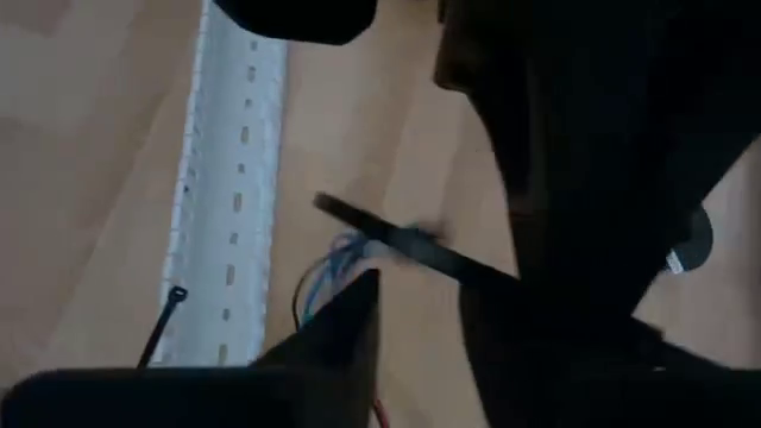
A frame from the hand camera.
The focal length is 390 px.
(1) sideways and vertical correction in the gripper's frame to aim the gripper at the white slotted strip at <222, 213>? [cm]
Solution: Left by 12.0 centimetres, then down by 3.5 centimetres.
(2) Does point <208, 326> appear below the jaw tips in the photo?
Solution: Yes.
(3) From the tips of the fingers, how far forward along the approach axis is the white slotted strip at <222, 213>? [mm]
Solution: 148 millimetres.
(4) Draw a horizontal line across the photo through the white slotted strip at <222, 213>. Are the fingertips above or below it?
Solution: Below.
